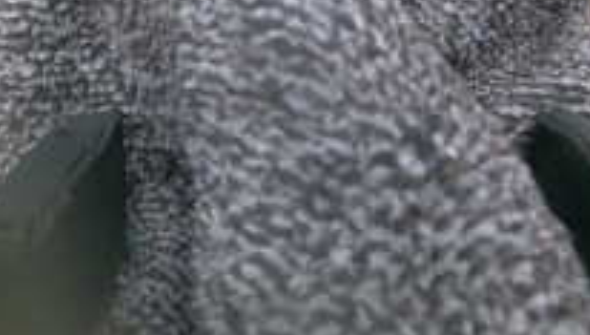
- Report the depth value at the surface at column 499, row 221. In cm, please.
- Looks like 6.8 cm.
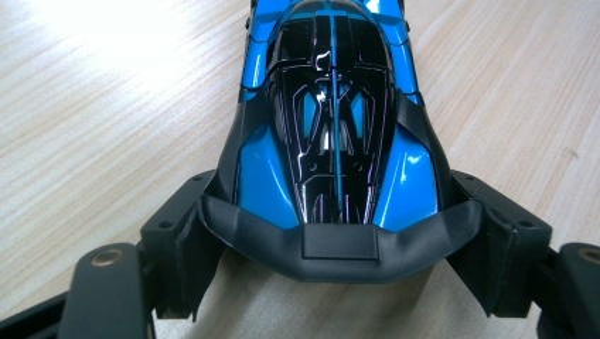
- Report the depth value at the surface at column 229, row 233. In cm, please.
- Looks like 6.5 cm.
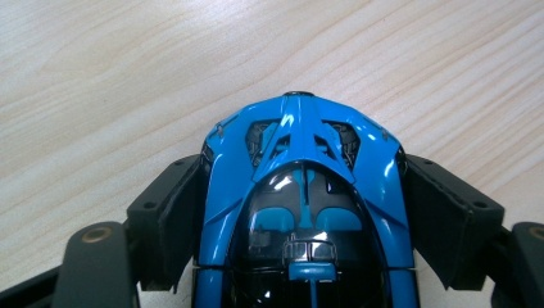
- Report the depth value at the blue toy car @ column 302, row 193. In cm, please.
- Looks like 7.4 cm.
